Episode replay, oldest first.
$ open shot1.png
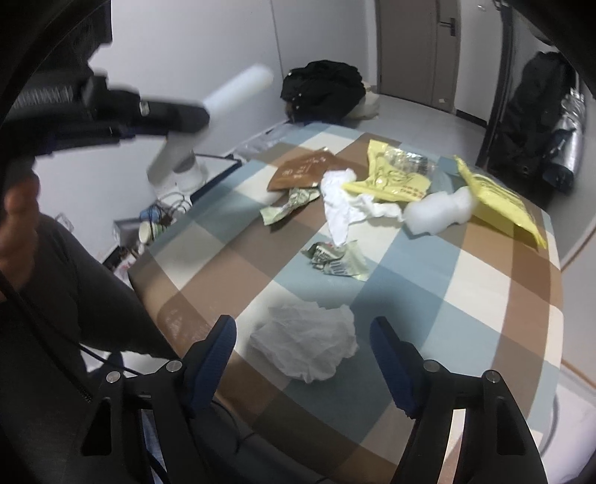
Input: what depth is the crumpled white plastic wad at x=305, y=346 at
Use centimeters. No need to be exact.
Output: 14
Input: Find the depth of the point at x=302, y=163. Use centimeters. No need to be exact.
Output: 28
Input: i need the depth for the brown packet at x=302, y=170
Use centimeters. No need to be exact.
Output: 26
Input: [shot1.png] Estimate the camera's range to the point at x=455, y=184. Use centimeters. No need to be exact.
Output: 24
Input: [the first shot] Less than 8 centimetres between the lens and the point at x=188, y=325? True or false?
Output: False.
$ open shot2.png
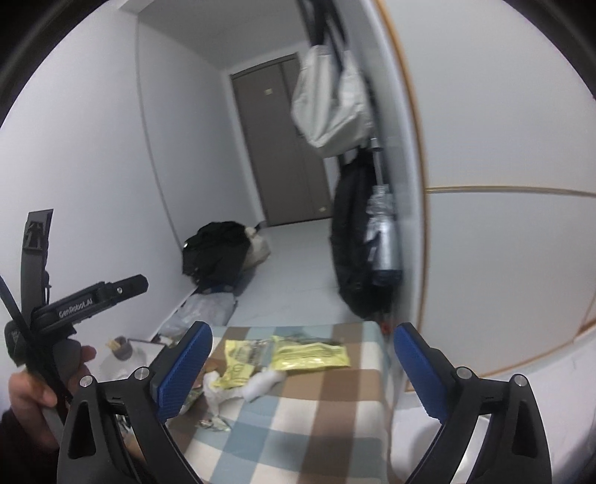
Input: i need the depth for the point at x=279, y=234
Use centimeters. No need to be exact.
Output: 250
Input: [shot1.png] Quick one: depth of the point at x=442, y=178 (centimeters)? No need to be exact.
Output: 25
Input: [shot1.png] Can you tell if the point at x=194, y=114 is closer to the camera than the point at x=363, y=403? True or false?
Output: True.
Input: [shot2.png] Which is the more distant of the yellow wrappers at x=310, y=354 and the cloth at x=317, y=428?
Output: yellow wrappers
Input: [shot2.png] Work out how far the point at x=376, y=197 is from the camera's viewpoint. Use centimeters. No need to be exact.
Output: 50
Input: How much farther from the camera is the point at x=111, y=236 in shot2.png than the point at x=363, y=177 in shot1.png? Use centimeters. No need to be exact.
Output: 65
